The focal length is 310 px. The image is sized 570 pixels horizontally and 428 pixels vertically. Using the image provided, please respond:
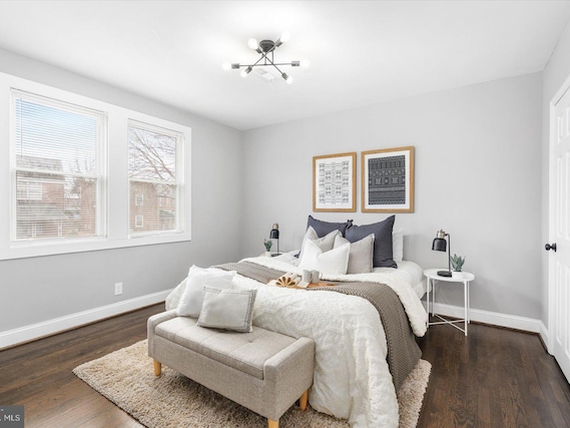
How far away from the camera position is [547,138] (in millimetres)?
2813

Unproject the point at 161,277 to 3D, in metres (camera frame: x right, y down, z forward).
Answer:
(-1.57, 0.80, 3.90)

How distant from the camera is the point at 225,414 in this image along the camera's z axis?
1789 millimetres

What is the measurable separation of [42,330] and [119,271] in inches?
33.9

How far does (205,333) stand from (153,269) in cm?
217

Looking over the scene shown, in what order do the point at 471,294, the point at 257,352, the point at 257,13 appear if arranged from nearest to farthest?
the point at 257,352 < the point at 257,13 < the point at 471,294

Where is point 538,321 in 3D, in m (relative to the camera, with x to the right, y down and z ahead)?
(2.42, 1.03, 3.05)

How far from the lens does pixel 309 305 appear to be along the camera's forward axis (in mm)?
1965

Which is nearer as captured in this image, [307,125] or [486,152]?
[486,152]

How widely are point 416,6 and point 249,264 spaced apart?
2421 millimetres

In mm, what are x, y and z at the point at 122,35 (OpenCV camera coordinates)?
(-1249, -1370, 2349)

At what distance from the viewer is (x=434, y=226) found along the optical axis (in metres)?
3.54

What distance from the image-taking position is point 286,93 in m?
3.57

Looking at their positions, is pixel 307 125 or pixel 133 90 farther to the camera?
pixel 307 125

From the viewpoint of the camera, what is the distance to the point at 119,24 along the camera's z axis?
2213mm

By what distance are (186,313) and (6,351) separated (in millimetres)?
1727

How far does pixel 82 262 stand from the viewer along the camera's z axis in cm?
312

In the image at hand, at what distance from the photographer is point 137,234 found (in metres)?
3.67

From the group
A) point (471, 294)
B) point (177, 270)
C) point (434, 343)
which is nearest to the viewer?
point (434, 343)

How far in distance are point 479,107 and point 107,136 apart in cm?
395

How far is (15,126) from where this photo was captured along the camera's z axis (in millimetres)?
2664

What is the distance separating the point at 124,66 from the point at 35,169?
126 cm

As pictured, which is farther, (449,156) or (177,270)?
(177,270)
